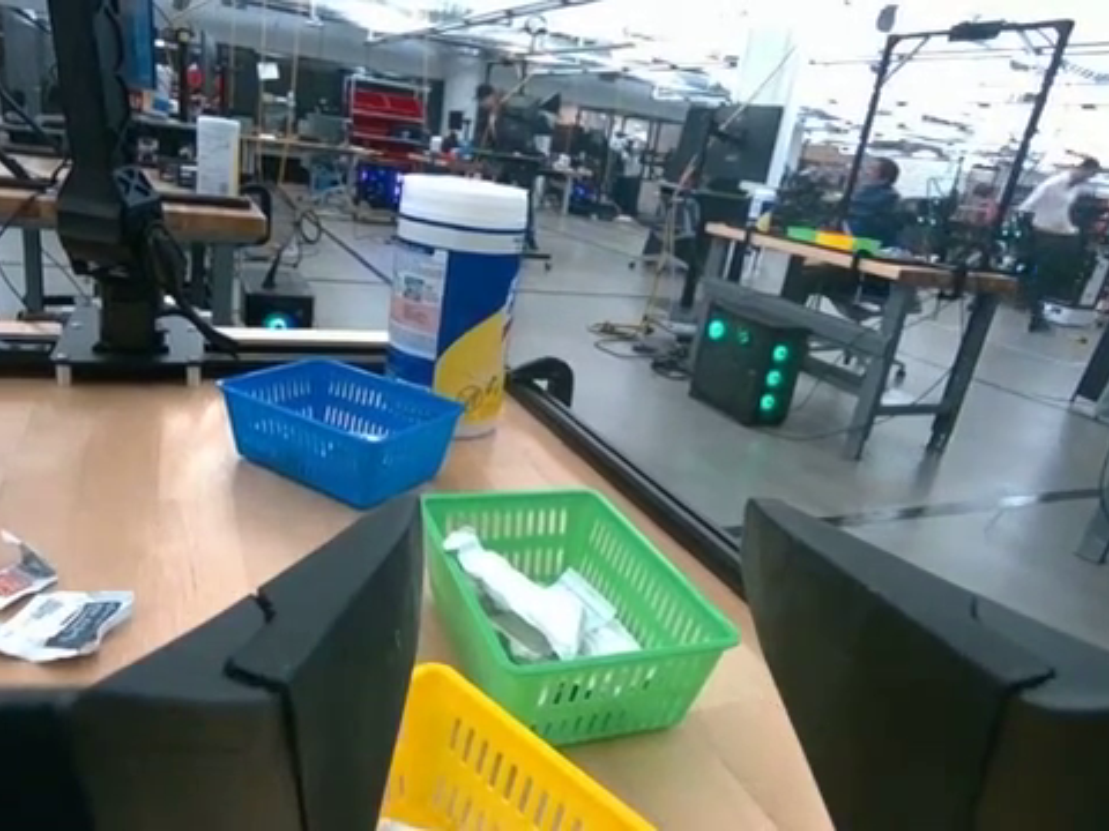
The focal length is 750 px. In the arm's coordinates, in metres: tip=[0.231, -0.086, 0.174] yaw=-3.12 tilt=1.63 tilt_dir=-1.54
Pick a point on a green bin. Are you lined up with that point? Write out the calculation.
Green bin: at (585, 532)
Spot straight below the gripper: below the picture
Offset right in the picture: about 0.059 m
Offset up in the picture: about 0.315 m
Picture right, in the arm's axes = (cos(yaw), sin(yaw)) = (cos(-3.12), sin(-3.12)) = (-1.000, -0.022)
Picture up, in the arm's axes = (-sin(yaw), cos(yaw)) = (0.022, -1.000)
Move = offset right * picture right + offset up * picture up = 0.059 * (-1.000, -0.022) + 0.315 * (0.022, -1.000) = (-0.052, -0.316) m
New position = tip + move = (0.231, -0.086) + (-0.052, -0.316) = (0.179, -0.402) m
Distance to move = sqrt((-0.052)^2 + (-0.316)^2) = 0.320 m
Lined up (within 0.02 m)? 0.320 >= 0.02, so no
